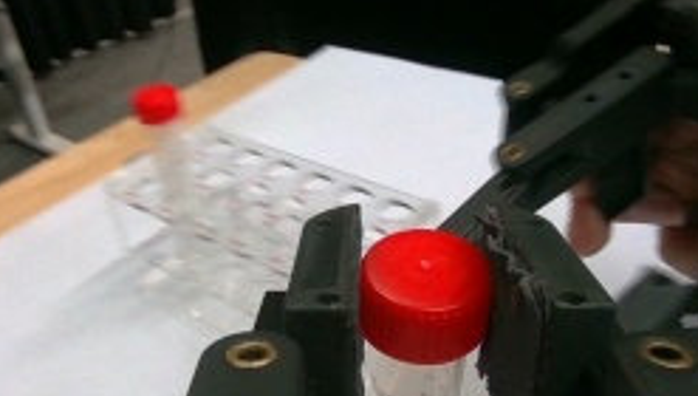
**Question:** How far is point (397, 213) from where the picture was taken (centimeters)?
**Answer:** 29.9 cm

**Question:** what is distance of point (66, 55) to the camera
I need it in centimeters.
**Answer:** 230.2 cm

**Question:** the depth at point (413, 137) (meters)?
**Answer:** 0.501 m

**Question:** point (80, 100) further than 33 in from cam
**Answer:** yes

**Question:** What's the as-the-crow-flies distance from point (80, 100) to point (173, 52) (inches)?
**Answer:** 17.9 in

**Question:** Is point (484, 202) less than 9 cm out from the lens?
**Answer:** no

